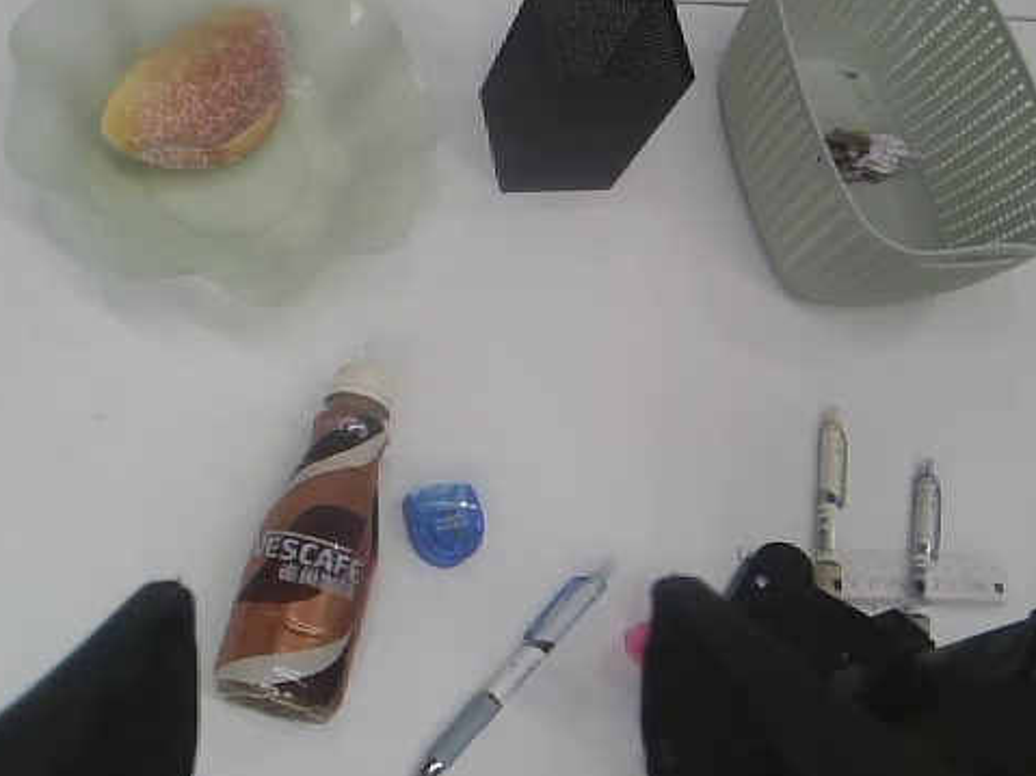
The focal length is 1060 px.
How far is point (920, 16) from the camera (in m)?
0.674
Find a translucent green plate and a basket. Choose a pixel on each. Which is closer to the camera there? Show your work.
Translucent green plate: pixel (331, 184), depth ≈ 59.0 cm
Basket: pixel (894, 44), depth ≈ 69.5 cm
Compare the depths: 59.0 < 69.5
Closer to the camera: translucent green plate
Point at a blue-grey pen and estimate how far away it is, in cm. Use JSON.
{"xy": [578, 593], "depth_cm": 53.3}
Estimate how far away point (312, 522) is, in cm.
47.0
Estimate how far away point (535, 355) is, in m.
0.586
